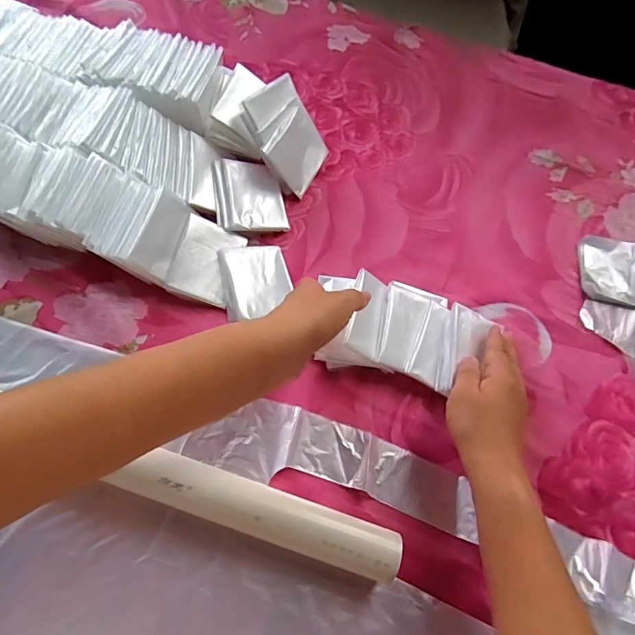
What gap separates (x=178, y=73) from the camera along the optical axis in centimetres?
47.2

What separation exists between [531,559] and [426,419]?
0.149 m

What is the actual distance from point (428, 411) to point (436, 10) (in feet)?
2.907

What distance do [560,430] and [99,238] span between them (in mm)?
474

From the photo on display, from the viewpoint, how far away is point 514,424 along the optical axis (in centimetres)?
35.1

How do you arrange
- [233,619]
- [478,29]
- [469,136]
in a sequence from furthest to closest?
1. [478,29]
2. [469,136]
3. [233,619]

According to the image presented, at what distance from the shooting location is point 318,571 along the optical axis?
33.8 centimetres

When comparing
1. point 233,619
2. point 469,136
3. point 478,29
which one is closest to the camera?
point 233,619

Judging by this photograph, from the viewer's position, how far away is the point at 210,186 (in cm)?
46.5

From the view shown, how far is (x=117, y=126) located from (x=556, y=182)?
50.9 centimetres

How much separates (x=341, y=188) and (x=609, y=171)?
33.8 cm

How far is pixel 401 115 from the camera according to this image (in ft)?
1.922

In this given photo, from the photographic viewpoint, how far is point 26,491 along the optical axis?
205mm

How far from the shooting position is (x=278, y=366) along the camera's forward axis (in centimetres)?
28.6

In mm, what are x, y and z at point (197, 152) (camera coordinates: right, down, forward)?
(-131, -174, 469)

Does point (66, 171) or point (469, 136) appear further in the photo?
point (469, 136)

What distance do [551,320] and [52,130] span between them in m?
0.555

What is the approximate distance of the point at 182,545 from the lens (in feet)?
1.080

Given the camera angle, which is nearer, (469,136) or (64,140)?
(64,140)

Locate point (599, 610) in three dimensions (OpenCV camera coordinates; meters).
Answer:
(0.224, 0.237, 0.350)

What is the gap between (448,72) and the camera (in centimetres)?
63.1

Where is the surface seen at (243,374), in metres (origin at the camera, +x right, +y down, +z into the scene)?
(-0.049, 0.037, 0.271)

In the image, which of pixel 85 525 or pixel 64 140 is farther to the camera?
pixel 64 140
